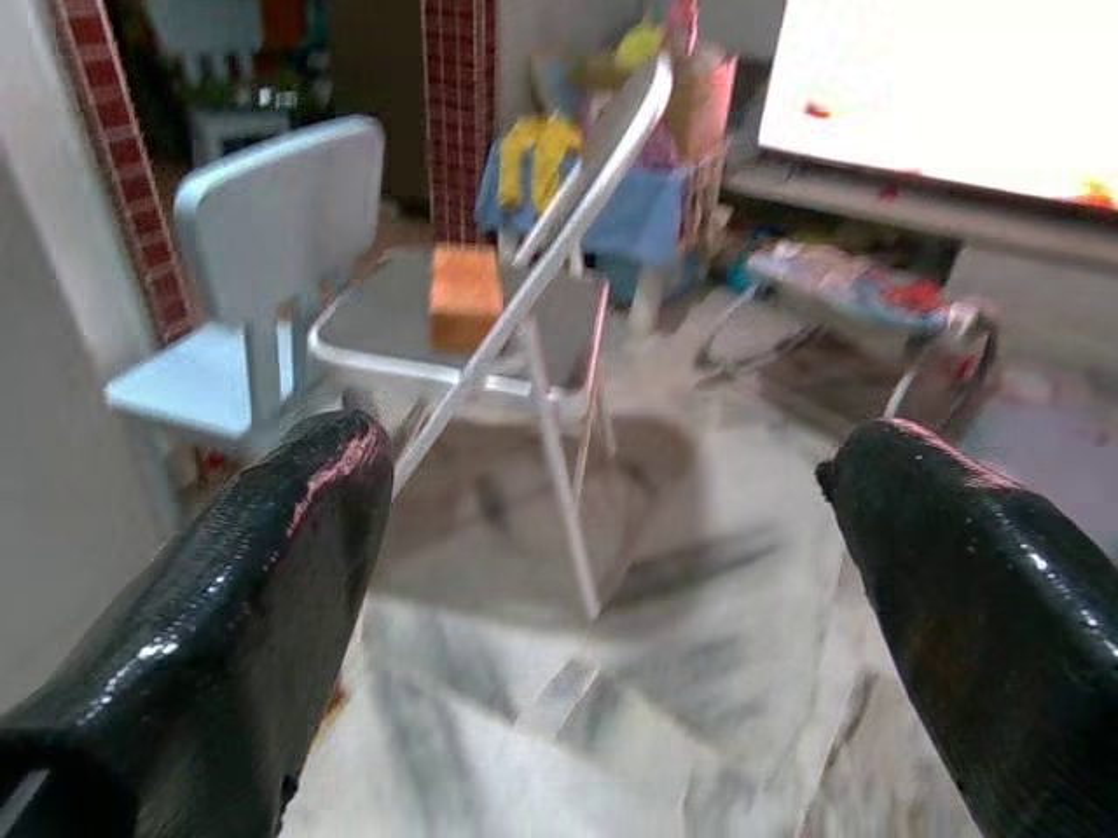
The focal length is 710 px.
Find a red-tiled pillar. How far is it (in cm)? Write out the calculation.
Position in the image: (88, 42)
Endpoints: (104, 173), (147, 160)
Size in the image = √((147 − 104)² + (173 − 160)²) = 45 px
Physical size ≈ 6.1 cm
Distance from the camera = focal length × physical size ÷ size in the image = 710 × 6.1 ÷ 45 = 96.2 cm
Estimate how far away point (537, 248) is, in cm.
116.7
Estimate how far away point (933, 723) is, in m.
0.079
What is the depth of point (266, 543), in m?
0.065
